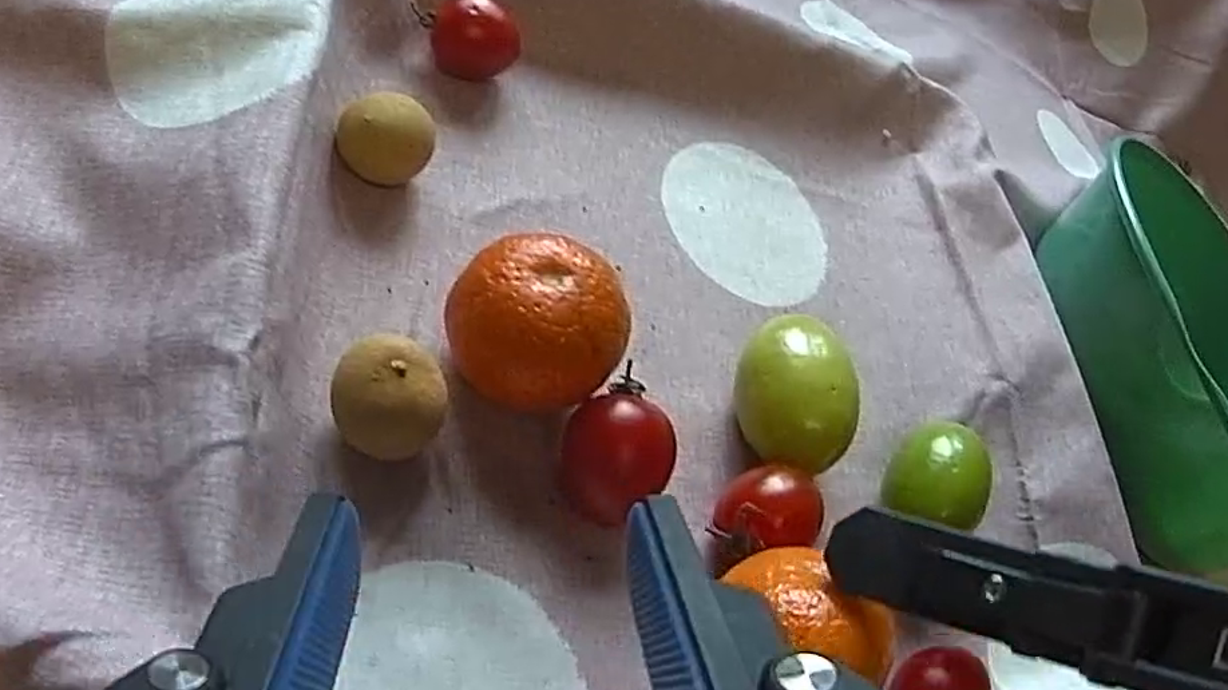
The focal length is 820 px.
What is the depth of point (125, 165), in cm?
18.4
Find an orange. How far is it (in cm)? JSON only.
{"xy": [541, 321], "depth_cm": 17.9}
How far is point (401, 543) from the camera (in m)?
0.175
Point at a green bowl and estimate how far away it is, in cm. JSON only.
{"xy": [1180, 338], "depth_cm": 20.7}
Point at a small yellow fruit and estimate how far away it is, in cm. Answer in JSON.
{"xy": [384, 387], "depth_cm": 17.0}
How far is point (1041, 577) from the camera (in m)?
0.118
